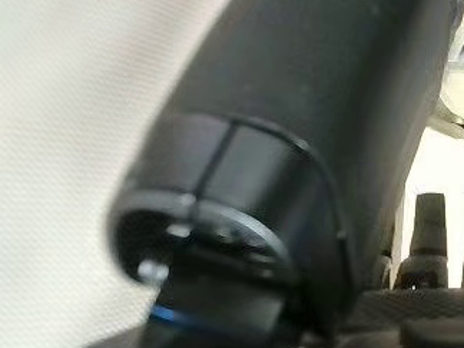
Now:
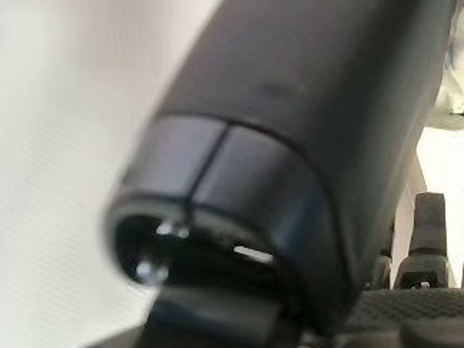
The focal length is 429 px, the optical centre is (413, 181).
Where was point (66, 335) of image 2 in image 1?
[40, 159]
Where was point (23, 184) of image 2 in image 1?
[52, 18]
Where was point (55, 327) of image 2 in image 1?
[33, 148]
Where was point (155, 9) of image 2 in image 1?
out of view
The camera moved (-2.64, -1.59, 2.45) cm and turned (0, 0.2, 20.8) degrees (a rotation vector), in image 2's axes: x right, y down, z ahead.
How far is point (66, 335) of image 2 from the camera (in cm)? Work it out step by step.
Same point in image 1: (40, 159)
Lens distortion: small
With the camera's turn undone = (40, 159) rotated by (0, -0.2, -20.8) degrees = (54, 293)
Parallax in y = 293 - 335 = -42 px
Pixels from centre = 293 - 181 = 112 px
Depth = (focal length * move down - pixels from centre * move ahead) / parallax = (429 * (-1.59) - 112 * 2.45) / (-42) = (-682.11 - 274.4) / (-42) = -956.51 / (-42) = 22.8 cm
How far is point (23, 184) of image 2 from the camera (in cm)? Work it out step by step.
Same point in image 1: (52, 18)
Lens distortion: small
With the camera's turn undone = (52, 18) rotated by (0, -0.2, -20.8) degrees = (15, 157)
Parallax in y = 157 - 184 = -27 px
Pixels from centre = 157 - 181 = -24 px
Depth = (focal length * move down - pixels from centre * move ahead) / parallax = (429 * (-1.59) - (-24) * 2.45) / (-27) = (-682.11 - (-58.8)) / (-27) = -623.31 / (-27) = 23.1 cm
